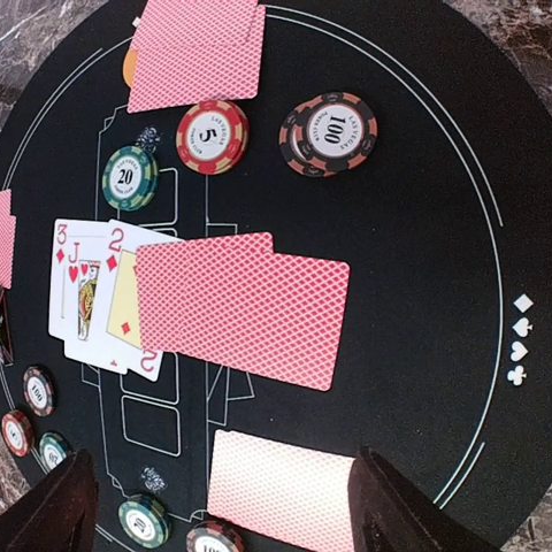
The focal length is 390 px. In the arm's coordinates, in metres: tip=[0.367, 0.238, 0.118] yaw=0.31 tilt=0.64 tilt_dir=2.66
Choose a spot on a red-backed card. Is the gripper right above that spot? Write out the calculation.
Red-backed card: pixel (263, 315)
Going straight down, the gripper lands at: (321, 381)
Error right in the image ~ -0.031 m
Error up in the image ~ 0.032 m
Image right, in the arm's axes = (cos(yaw), sin(yaw)) = (cos(0.31), sin(0.31)) = (0.952, 0.305)
Image up, in the arm's axes = (-sin(yaw), cos(yaw)) = (-0.305, 0.952)
Move = error right * image right + error up * image up = -0.031 * (0.952, 0.305) + 0.032 * (-0.305, 0.952) = (-0.039, 0.021) m
Target = tip + move = (0.367, 0.238) + (-0.039, 0.021) = (0.328, 0.259) m
Length of the move = sqrt((-0.039)**2 + 0.021**2) = 0.044 m
Lined up (within 0.02 m)? 0.044 >= 0.02, so no
